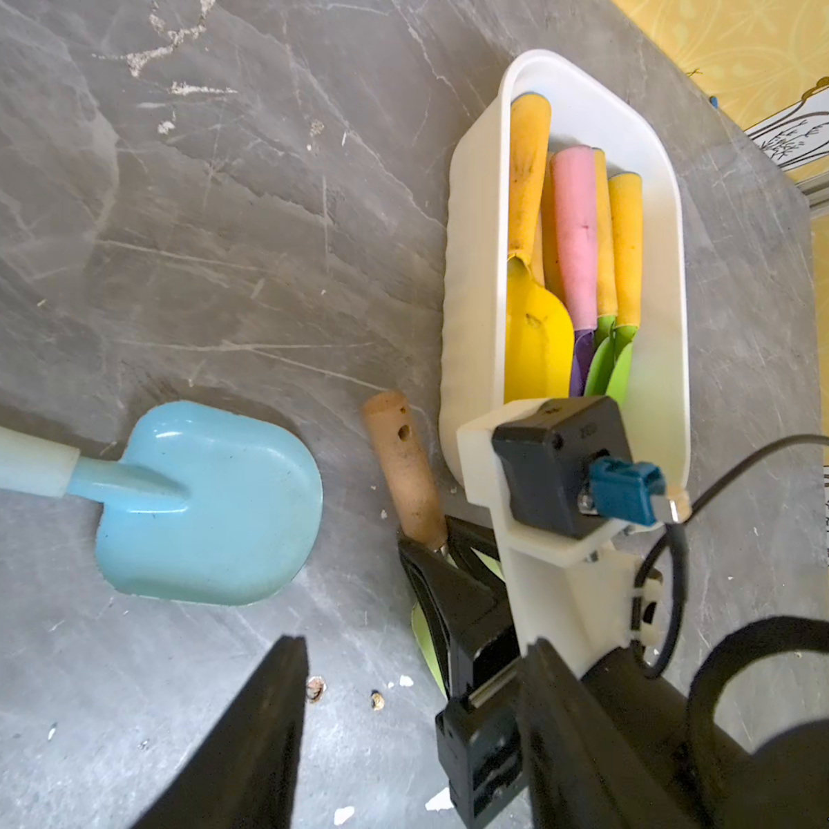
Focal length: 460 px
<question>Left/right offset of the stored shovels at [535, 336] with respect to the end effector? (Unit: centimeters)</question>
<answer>6.9 to the right</answer>
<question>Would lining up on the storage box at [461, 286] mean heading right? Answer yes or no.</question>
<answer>yes</answer>
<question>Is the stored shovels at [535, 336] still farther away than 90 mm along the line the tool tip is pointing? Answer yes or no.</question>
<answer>yes</answer>
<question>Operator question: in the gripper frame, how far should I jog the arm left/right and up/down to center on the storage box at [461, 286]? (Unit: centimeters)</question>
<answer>3.2 to the right; 2.7 up</answer>
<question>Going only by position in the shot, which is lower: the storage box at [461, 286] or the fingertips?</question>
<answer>the fingertips</answer>
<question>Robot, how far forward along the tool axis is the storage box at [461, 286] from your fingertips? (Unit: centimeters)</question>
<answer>19.0</answer>
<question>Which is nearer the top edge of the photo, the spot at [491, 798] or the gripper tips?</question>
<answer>the gripper tips</answer>
